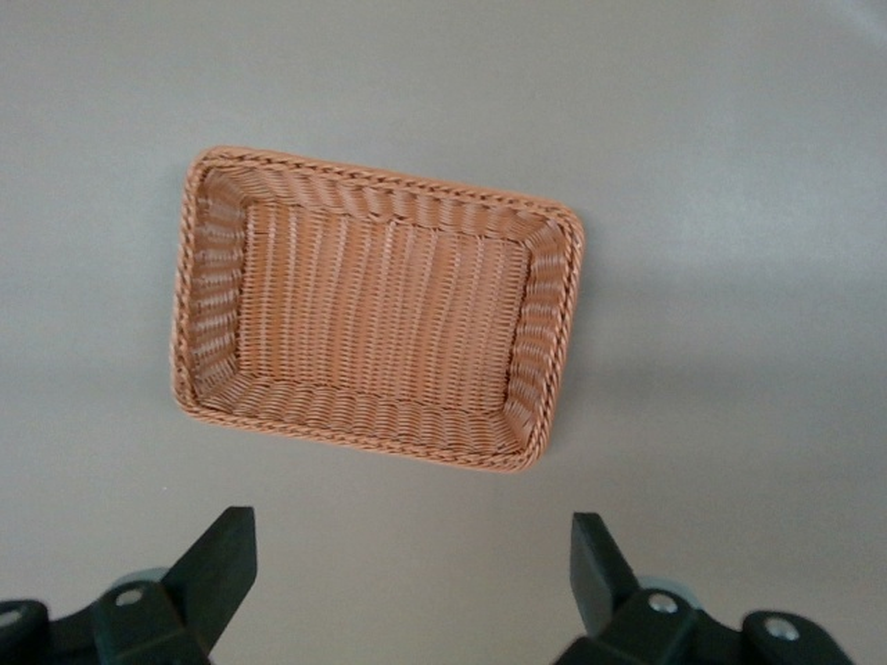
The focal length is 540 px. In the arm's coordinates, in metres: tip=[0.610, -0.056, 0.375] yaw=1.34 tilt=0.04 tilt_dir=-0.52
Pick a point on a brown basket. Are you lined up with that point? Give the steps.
Brown basket: pixel (365, 308)
Going straight down, the gripper lands at: (442, 353)
Offset right in the picture ≈ -0.075 m
Offset up in the picture ≈ 0.046 m
Picture right, in the arm's axes = (cos(yaw), sin(yaw)) = (cos(1.34), sin(1.34)) = (0.229, 0.973)
Picture up, in the arm's axes = (-sin(yaw), cos(yaw)) = (-0.973, 0.229)
Move = offset right * picture right + offset up * picture up = -0.075 * (0.229, 0.973) + 0.046 * (-0.973, 0.229) = (-0.062, -0.062) m
Goal = tip + move = (0.610, -0.056) + (-0.062, -0.062) = (0.548, -0.118) m
Length of the move = sqrt((-0.062)^2 + (-0.062)^2) = 0.088 m
Lined up (within 0.02 m)? 0.088 >= 0.02, so no
